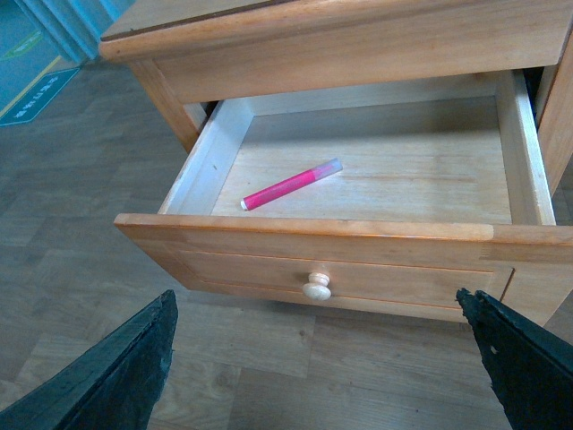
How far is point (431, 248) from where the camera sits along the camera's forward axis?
24.2 cm

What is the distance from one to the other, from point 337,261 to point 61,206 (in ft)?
3.616

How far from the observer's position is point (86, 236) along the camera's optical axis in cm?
98.1

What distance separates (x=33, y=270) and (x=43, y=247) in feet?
0.237

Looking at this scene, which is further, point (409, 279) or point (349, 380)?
point (349, 380)

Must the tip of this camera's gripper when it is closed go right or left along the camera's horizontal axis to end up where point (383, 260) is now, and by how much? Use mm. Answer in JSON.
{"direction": "right", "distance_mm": 65}

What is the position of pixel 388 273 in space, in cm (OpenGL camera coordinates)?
(8.0, -4.3, -28.4)

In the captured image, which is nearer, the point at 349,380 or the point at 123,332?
the point at 123,332

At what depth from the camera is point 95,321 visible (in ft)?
2.625

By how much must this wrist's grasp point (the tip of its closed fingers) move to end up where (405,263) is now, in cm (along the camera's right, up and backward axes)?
(8.0, -1.0, -16.5)

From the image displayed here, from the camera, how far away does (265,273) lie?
1.126 ft

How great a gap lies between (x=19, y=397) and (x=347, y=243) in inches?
33.65

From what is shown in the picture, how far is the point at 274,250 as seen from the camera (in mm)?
299

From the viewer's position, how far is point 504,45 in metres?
0.282

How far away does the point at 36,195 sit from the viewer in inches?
46.53

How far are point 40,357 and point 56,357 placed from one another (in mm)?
47

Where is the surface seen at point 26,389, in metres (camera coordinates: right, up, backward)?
(-0.554, -0.360, -0.750)

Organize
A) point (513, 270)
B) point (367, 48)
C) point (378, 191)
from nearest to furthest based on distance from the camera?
point (513, 270) → point (367, 48) → point (378, 191)

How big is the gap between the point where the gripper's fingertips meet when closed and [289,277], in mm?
237

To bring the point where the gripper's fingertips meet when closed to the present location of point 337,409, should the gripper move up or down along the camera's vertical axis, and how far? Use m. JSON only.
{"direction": "down", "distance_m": 0.273}

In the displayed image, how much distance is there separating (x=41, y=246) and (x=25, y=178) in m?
0.421

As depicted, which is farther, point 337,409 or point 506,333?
point 337,409

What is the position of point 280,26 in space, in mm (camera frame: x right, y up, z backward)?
(-6, 164, -301)

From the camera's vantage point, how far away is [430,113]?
1.466 feet

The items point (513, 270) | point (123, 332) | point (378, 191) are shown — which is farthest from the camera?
point (378, 191)

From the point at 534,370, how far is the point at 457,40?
0.948 ft

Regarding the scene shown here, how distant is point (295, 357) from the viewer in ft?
2.024
